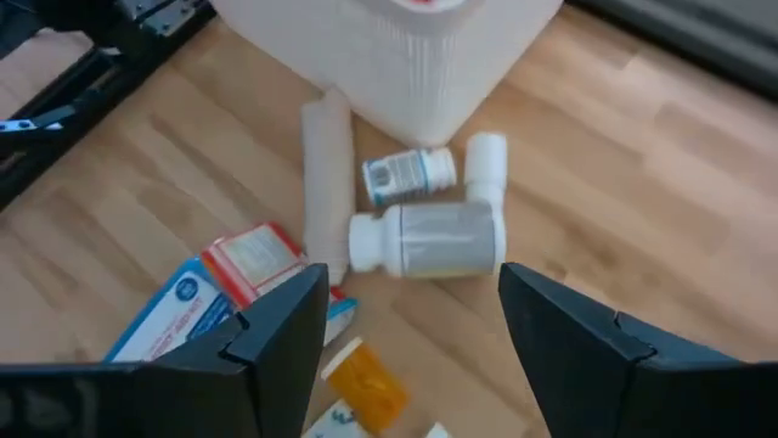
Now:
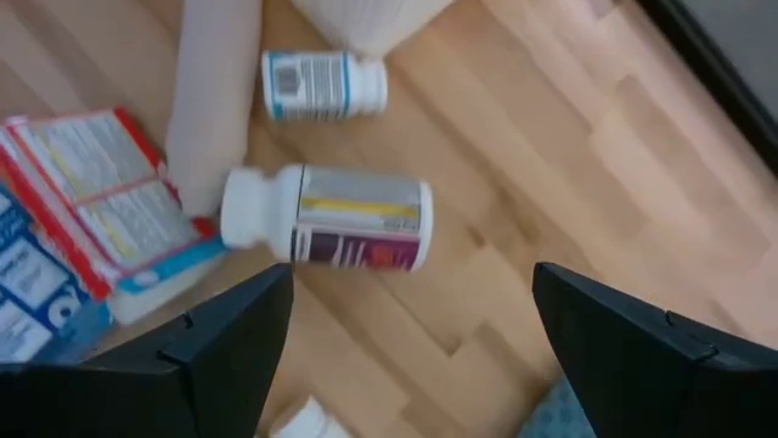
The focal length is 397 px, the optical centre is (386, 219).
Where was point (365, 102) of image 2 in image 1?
[440, 179]
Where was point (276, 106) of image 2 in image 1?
[376, 195]
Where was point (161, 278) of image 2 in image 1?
hidden
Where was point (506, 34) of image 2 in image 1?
[542, 103]
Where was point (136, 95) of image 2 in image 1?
[280, 211]
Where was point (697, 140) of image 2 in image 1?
[760, 142]
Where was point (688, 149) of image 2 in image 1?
[753, 152]
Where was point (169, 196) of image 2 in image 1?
hidden
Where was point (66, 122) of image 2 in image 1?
[244, 237]
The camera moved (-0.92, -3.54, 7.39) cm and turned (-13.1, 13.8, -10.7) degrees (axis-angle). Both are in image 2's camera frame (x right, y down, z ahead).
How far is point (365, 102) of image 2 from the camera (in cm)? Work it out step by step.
Match in image 1: (440, 179)
Lens distortion: small
Without the rotation = (440, 179) rotated by (13.1, -13.8, 10.7) degrees = (360, 86)
Shift in y = 86 - 102 = -16 px
Pixels from centre = 86 - 219 = -133 px
Depth = (focal length × move down - pixels from centre × move ahead) / shift = (397 × (-3.54) - (-133) × 7.39) / (-16) = (-1405.38 - (-982.87)) / (-16) = -422.51 / (-16) = 26.4 cm
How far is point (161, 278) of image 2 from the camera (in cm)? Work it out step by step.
Match in image 1: hidden, so can't triangulate
Depth by eye ≈ 22.4 cm
